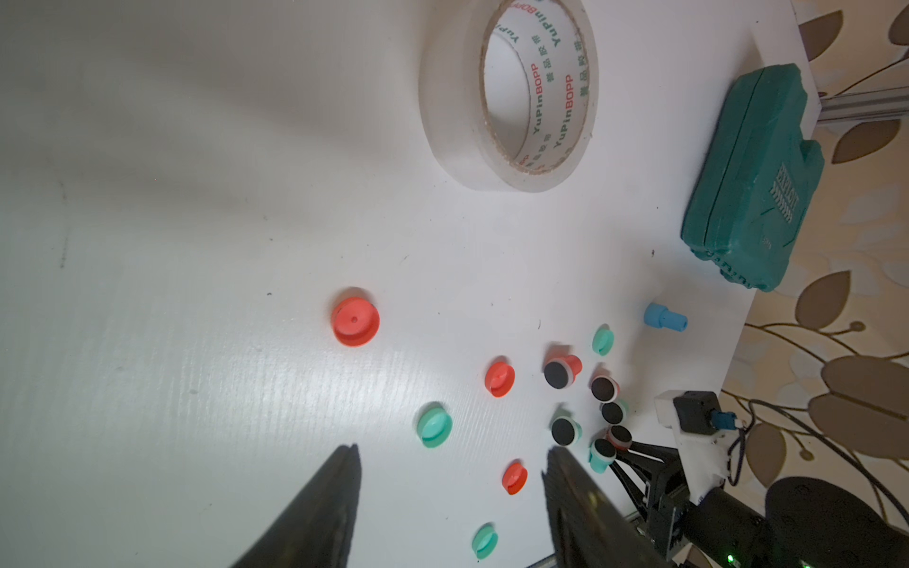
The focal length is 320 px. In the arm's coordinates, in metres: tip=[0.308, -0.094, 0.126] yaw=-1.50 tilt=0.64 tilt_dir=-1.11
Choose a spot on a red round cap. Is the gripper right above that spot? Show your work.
Red round cap: at (355, 318)
Going straight down, the gripper lands at: (346, 338)
Gap right in the picture ≈ 0.006 m
Gap up in the picture ≈ 0.010 m
Picture right, in the arm's axes = (cos(yaw), sin(yaw)) = (cos(-1.50), sin(-1.50)) = (0.071, -0.997)
Picture up, in the arm's axes = (-sin(yaw), cos(yaw)) = (0.997, 0.071)
Move = gap right × picture right + gap up × picture up = 0.006 × (0.071, -0.997) + 0.010 × (0.997, 0.071) = (0.010, -0.005) m
Goal = tip + move = (0.308, -0.094) + (0.010, -0.005) = (0.318, -0.099) m
Length of the move = √(0.010² + (-0.005)²) = 0.011 m
Lined up (within 0.02 m)? 0.011 < 0.02, so yes
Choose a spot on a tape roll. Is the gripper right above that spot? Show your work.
Tape roll: at (490, 158)
Going straight down, the gripper lands at: (346, 338)
Gap right in the picture ≈ 0.066 m
Gap up in the picture ≈ 0.091 m
Picture right, in the arm's axes = (cos(yaw), sin(yaw)) = (cos(-1.50), sin(-1.50)) = (0.071, -0.997)
Picture up, in the arm's axes = (-sin(yaw), cos(yaw)) = (0.997, 0.071)
Move = gap right × picture right + gap up × picture up = 0.066 × (0.071, -0.997) + 0.091 × (0.997, 0.071) = (0.095, -0.059) m
Goal = tip + move = (0.308, -0.094) + (0.095, -0.059) = (0.403, -0.153) m
Length of the move = √(0.095² + (-0.059)²) = 0.112 m
Lined up (within 0.02 m)? 0.112 ≥ 0.02, so no
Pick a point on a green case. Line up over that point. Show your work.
Green case: at (759, 180)
Going straight down, the gripper lands at: (346, 338)
Gap right in the picture ≈ 0.423 m
Gap up in the picture ≈ 0.091 m
Picture right, in the arm's axes = (cos(yaw), sin(yaw)) = (cos(-1.50), sin(-1.50)) = (0.071, -0.997)
Picture up, in the arm's axes = (-sin(yaw), cos(yaw)) = (0.997, 0.071)
Move = gap right × picture right + gap up × picture up = 0.423 × (0.071, -0.997) + 0.091 × (0.997, 0.071) = (0.121, -0.415) m
Goal = tip + move = (0.308, -0.094) + (0.121, -0.415) = (0.429, -0.509) m
Length of the move = √(0.121² + (-0.415)²) = 0.432 m
Lined up before the move (within 0.02 m)? 0.432 ≥ 0.02, so no
